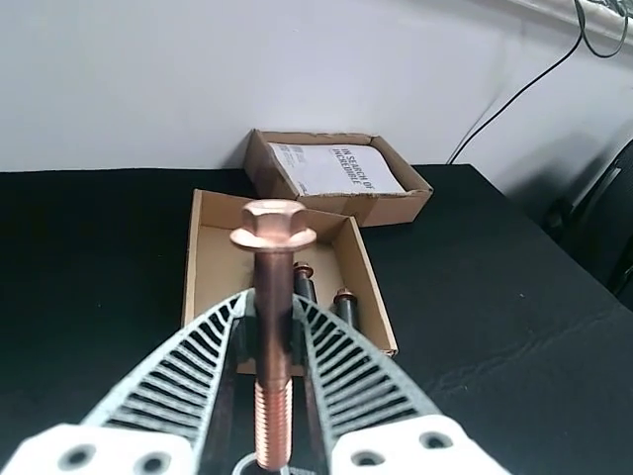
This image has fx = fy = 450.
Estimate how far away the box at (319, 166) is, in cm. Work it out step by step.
Actual size ≈ 21.6 cm
Opposite edges: (248, 146), (428, 198)
Size in the image = √((428 - 248)² + (198 - 146)²) = 187 px
Distance from the camera = focal length · actual size / size in the image = 450 · 21.6 / 187 = 52.0 cm
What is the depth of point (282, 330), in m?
0.119
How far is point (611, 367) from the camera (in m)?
0.510
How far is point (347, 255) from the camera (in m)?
0.415
